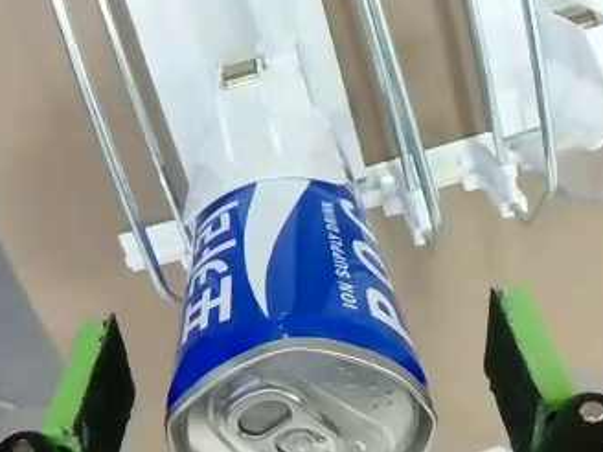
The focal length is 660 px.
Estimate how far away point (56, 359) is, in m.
1.350
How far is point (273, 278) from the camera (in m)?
0.124
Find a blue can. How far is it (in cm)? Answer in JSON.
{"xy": [300, 410], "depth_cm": 11.1}
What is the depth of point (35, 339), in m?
1.330
